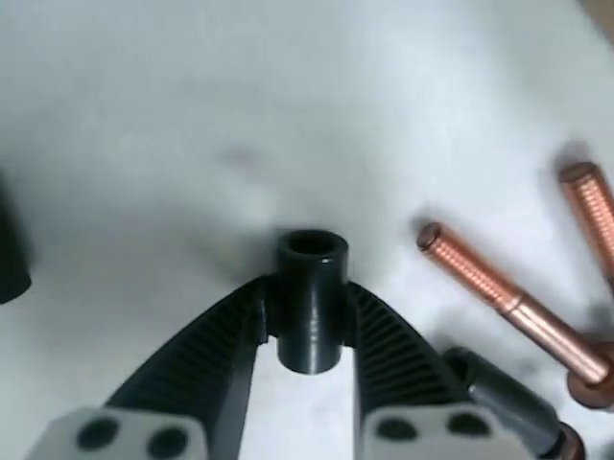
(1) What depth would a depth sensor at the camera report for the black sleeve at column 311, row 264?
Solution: approx. 0.11 m
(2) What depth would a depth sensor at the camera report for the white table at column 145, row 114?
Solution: approx. 0.10 m
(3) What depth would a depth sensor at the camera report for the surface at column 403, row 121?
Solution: approx. 0.10 m
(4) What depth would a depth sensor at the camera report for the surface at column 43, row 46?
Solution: approx. 0.09 m
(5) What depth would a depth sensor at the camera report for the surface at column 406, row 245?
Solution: approx. 0.12 m
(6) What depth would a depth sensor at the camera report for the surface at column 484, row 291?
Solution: approx. 0.12 m
